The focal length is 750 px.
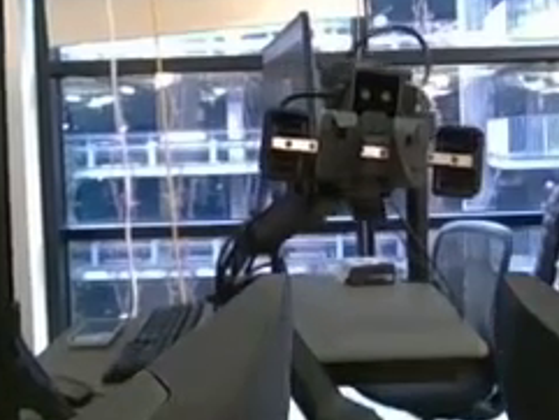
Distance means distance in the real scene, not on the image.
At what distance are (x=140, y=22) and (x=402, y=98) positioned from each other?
3176 mm

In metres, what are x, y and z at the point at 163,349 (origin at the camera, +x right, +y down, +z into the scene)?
(-0.199, 0.242, 1.347)

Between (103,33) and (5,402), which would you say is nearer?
(5,402)

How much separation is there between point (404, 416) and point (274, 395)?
9.327 feet

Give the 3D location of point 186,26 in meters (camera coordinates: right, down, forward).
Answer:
(-0.439, -0.882, 3.629)

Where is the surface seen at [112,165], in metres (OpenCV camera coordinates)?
(-0.807, -0.219, 3.747)

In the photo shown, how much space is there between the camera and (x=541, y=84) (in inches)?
139.61

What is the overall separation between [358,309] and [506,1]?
8.527ft

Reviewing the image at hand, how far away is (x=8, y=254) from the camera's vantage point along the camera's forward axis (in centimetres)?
79.7

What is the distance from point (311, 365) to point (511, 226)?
2969 mm

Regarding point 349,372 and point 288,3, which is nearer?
point 349,372

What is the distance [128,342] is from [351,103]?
89.9cm

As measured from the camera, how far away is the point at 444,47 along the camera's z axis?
356.1 cm

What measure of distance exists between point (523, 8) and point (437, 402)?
193.5 centimetres

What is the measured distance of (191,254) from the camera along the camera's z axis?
375.0cm

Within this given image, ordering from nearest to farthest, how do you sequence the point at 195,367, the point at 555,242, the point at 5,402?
the point at 195,367, the point at 5,402, the point at 555,242

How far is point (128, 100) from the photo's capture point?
3.701m

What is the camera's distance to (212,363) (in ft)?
0.255

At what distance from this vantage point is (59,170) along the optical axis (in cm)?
375.8

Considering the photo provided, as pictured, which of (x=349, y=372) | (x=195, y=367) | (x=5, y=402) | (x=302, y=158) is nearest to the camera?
(x=195, y=367)

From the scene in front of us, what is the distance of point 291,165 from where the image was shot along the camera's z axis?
64.7 cm

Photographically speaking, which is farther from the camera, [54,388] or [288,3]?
[288,3]

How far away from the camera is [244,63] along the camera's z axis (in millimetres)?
3624
